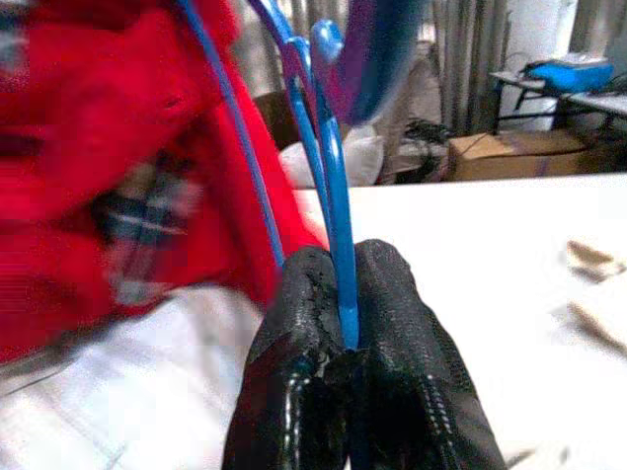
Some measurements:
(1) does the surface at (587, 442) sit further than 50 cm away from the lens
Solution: no
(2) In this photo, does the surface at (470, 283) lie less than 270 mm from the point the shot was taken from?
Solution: no
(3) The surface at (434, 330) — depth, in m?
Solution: 0.068 m
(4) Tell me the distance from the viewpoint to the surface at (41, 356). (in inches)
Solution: 10.2 in
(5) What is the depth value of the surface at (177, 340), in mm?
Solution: 258 mm
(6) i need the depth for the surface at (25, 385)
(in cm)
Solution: 24.3 cm
